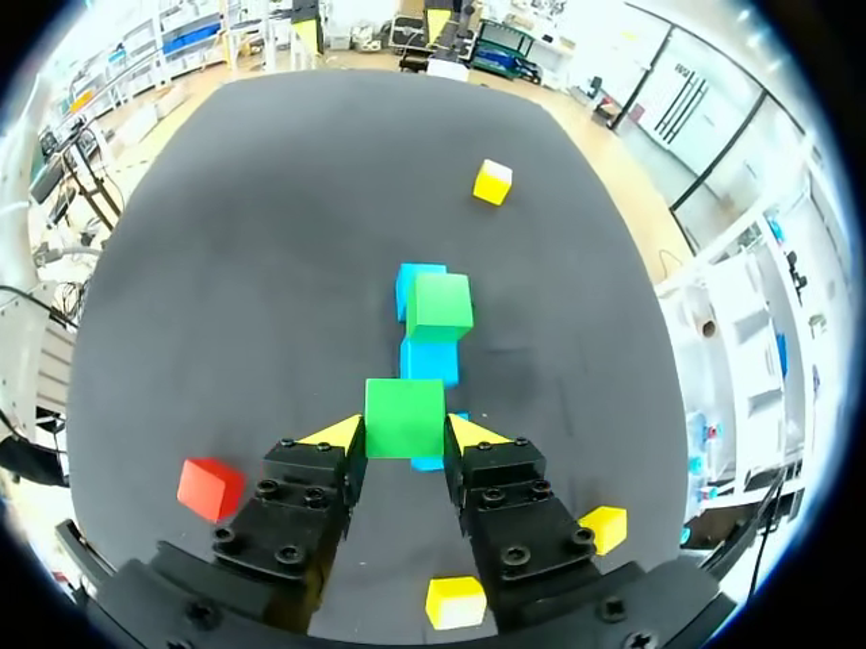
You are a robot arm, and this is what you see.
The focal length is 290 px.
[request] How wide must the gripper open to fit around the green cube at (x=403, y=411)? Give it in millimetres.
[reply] That'd be about 29 mm.
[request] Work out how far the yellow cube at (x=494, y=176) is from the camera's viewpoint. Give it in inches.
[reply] Maybe 9.6 in.
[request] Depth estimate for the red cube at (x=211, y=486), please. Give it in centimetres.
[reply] 10.7 cm, roughly.
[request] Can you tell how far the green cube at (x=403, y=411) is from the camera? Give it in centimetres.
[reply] Roughly 9.8 cm from the viewpoint.
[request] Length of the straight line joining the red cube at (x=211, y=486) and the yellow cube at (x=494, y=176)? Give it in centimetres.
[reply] It's about 32.5 cm.
